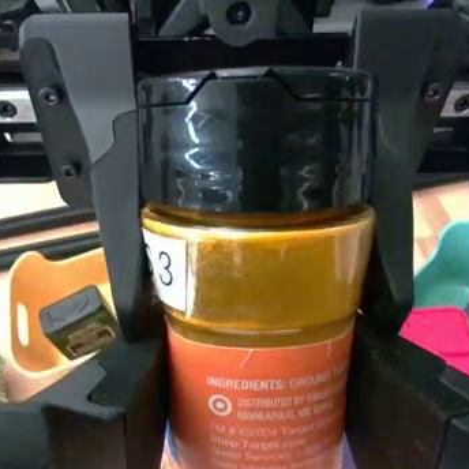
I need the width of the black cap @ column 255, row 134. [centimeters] ~2.2 cm.
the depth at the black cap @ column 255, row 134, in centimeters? ~6.9 cm.
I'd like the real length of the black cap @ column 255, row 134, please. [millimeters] ~42 mm.
